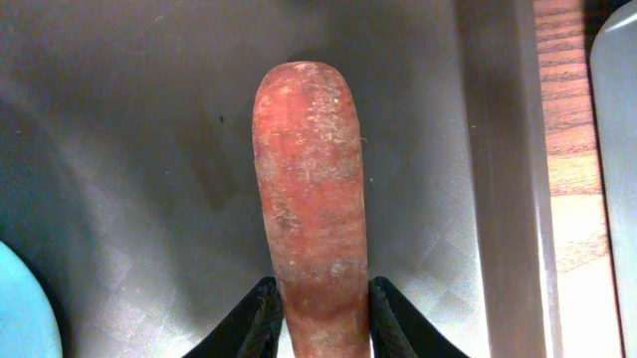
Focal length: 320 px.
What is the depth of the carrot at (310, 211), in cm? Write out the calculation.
Actual size ≈ 2.6 cm
Edge pixels: (262, 215), (364, 207)
Apparent size = sqrt((364 - 262)^2 + (215 - 207)^2) = 102 px
Distance from the camera = focal length * actual size / apparent size = 320 * 2.6 / 102 = 8.2 cm
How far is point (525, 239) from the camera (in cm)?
9.9
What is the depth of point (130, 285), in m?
0.102
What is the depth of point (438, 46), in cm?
10.0
